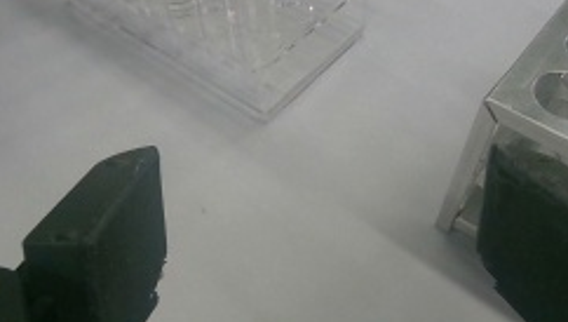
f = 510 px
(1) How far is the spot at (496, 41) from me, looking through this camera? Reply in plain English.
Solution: Seen from the camera, the spot at (496, 41) lies at a depth of 269 millimeters.
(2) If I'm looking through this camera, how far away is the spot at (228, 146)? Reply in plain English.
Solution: The spot at (228, 146) lies at roughly 232 millimeters from the camera.
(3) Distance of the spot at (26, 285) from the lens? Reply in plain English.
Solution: The estimated depth of the spot at (26, 285) from the camera is 69 millimeters.
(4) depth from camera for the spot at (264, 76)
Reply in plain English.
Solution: Looking through the camera, the spot at (264, 76) is about 229 millimeters away.
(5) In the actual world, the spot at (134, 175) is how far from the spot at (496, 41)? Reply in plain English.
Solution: The spot at (134, 175) and the spot at (496, 41) are 237 millimeters apart.
